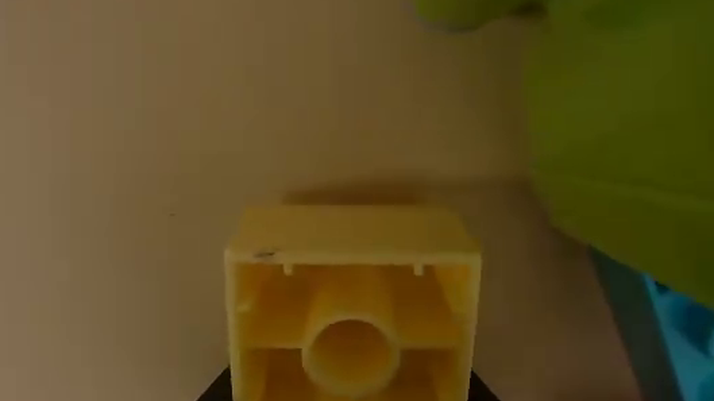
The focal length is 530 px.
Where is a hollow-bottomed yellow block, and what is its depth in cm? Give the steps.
Position in the image: (350, 232)
Edge pixels: (230, 357), (471, 357)
Apparent size = 471 - 230 = 241 px
True size ≈ 3.2 cm
Depth = focal length × true size / apparent size = 530 × 3.2 / 241 = 7.0 cm
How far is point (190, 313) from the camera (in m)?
0.095
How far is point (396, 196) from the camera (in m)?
0.089
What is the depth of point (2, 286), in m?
0.094
